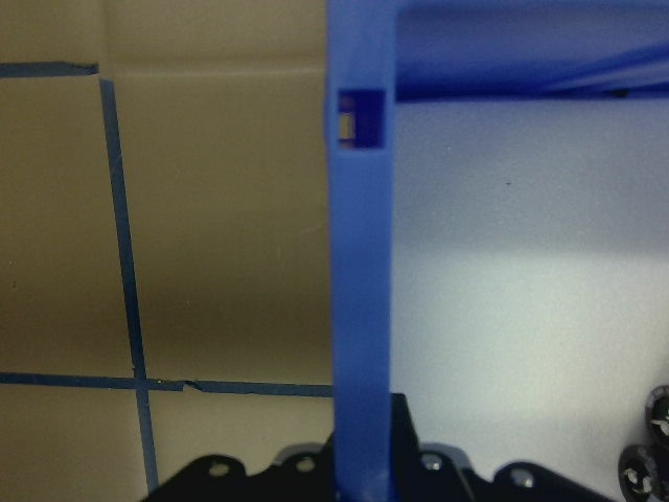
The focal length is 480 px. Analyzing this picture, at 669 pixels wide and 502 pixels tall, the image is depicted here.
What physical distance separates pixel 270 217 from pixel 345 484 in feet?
0.84

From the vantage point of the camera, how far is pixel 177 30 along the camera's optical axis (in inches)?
12.77

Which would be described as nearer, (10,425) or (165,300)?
(165,300)

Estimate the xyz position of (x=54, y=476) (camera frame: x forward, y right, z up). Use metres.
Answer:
(0.415, -0.245, -0.195)

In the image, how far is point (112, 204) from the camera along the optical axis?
356mm

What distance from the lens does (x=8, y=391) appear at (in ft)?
1.31

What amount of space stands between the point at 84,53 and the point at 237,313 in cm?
21.1

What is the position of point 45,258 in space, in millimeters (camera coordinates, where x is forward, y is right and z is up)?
(370, -225, -7)

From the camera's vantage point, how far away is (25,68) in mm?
339

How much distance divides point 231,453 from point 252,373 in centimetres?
7.4

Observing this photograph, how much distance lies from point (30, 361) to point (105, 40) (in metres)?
0.26

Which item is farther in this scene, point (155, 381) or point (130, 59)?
point (155, 381)

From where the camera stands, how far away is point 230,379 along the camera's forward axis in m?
0.38

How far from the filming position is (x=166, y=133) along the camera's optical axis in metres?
0.34

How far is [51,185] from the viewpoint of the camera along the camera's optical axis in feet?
1.17

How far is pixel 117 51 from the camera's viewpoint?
0.33m

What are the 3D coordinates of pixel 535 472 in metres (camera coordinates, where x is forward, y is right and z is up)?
(0.106, 0.043, -0.049)

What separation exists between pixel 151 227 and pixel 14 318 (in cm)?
14.3

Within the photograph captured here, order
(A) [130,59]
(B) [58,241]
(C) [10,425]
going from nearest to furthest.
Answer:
(A) [130,59]
(B) [58,241]
(C) [10,425]

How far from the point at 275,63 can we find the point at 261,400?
0.25 m

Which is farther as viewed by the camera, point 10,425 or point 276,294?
point 10,425

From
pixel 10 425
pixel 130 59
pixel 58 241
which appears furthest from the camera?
pixel 10 425

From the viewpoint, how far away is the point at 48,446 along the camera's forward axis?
0.41 metres
